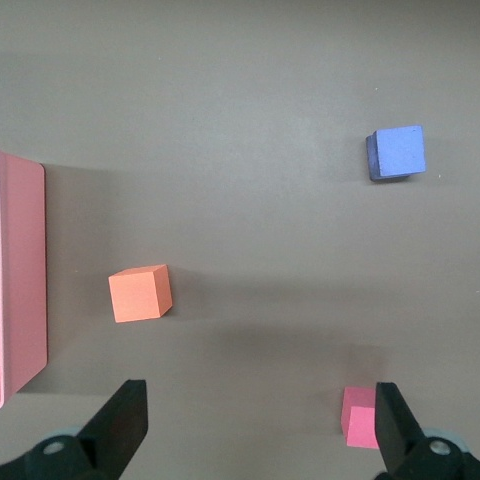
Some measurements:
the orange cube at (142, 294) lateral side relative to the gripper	left
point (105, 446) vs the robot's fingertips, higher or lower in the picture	lower
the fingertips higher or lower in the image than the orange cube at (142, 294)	lower
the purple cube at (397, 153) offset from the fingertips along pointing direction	13 in
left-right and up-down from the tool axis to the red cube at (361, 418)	4 in right and 8 in down
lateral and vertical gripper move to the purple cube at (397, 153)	6 in right and 6 in up
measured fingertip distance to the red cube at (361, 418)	16 in
